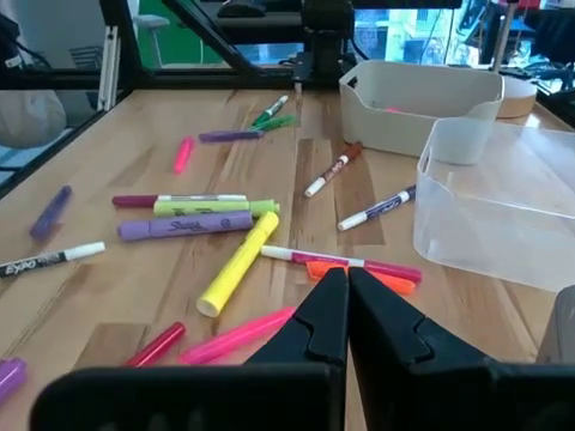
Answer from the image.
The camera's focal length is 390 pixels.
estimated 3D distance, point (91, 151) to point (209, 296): 0.35 m
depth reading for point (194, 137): 0.56 m
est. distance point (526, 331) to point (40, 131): 1.57 m
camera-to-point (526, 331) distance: 0.26 m
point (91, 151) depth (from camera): 0.53 m
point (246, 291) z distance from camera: 0.31 m
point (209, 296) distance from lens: 0.28 m
